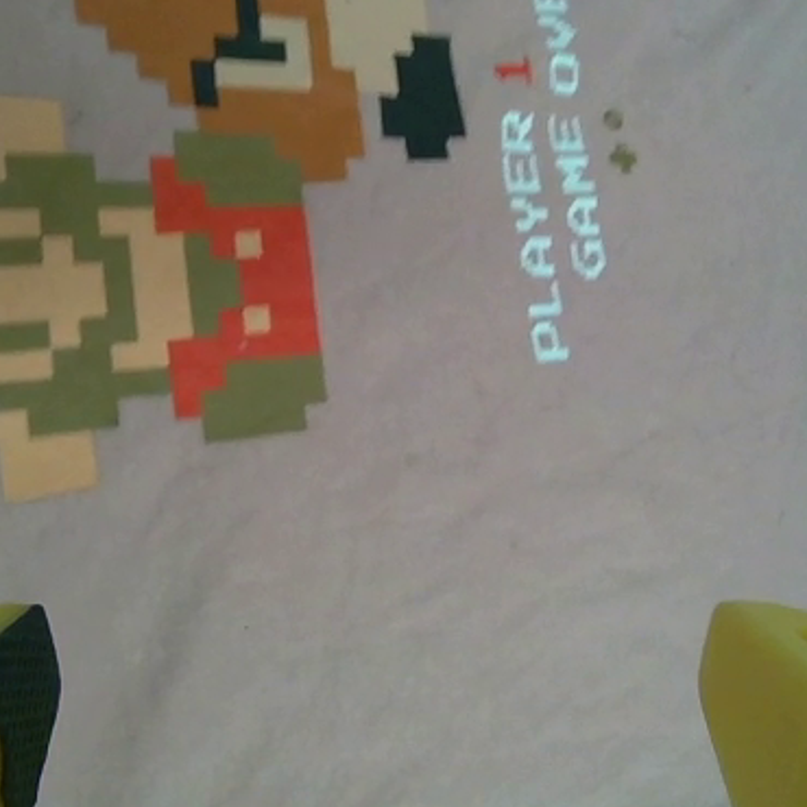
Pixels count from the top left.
(1) I'm aiming for the fabric at (703, 334): left or right from here?
Solution: right
